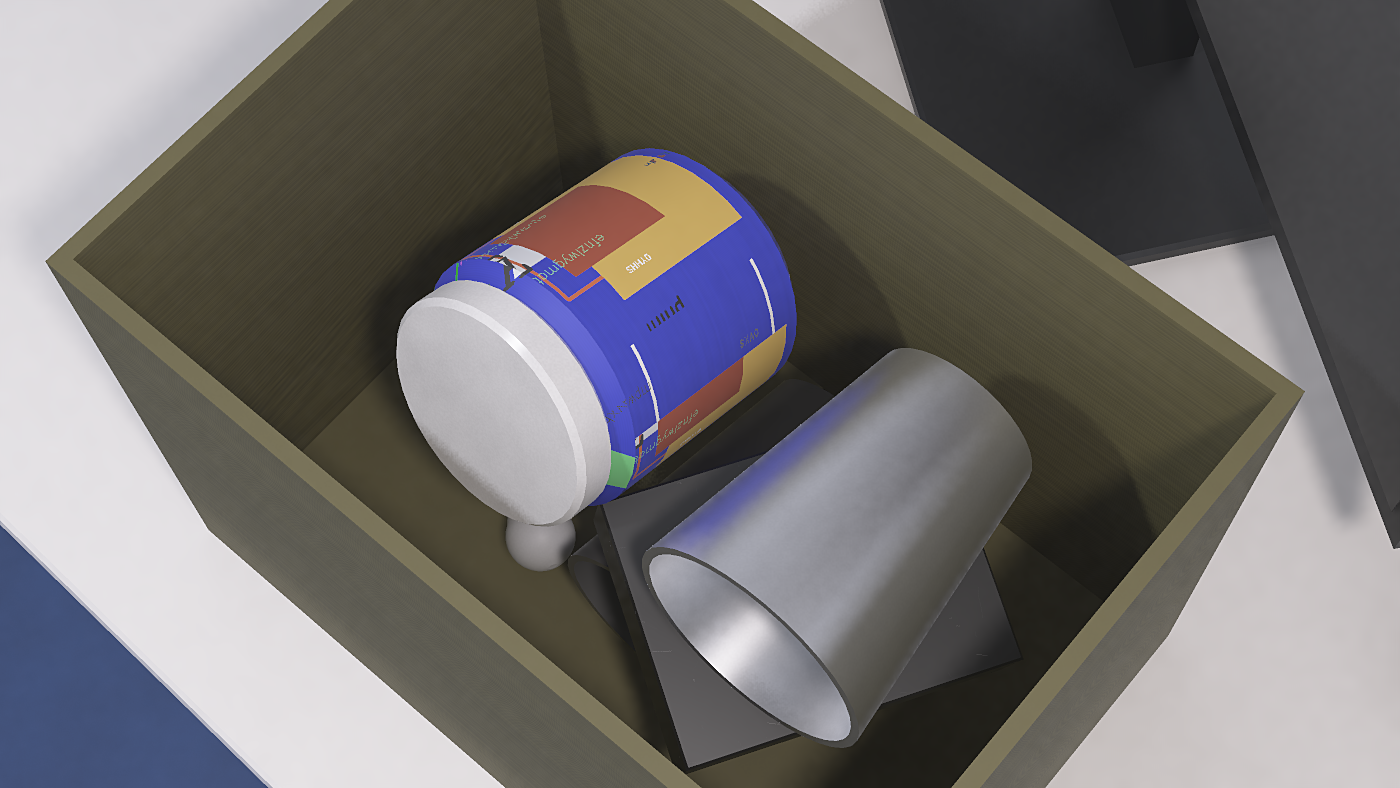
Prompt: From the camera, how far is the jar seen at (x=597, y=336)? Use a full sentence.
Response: The estimated depth of the jar seen at (x=597, y=336) from the camera is 26.3 in.

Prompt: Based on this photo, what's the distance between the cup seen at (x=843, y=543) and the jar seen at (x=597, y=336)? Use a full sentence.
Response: Between the cup seen at (x=843, y=543) and the jar seen at (x=597, y=336), the distance is 3.8 in.

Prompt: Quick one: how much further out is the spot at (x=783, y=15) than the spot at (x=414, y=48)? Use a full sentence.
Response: The range offset of the spot at (x=783, y=15) beyond the spot at (x=414, y=48) is 8.1 in.

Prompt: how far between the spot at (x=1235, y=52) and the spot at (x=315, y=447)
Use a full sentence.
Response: Going straight from the spot at (x=1235, y=52) to the spot at (x=315, y=447) covers 14.5 in.

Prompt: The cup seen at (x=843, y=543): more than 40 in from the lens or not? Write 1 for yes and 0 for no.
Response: 0

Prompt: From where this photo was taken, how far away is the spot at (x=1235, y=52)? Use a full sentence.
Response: Relative to the camera, the spot at (x=1235, y=52) sits at a depth of 30.2 in.

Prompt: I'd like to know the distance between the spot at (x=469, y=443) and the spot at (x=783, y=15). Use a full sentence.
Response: The spot at (x=783, y=15) lies at a distance from the spot at (x=469, y=443) of about 12.3 in.

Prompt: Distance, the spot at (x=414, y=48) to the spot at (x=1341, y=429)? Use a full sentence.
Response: In the real scene, the spot at (x=414, y=48) and the spot at (x=1341, y=429) are separated by 15.1 in, point to point.

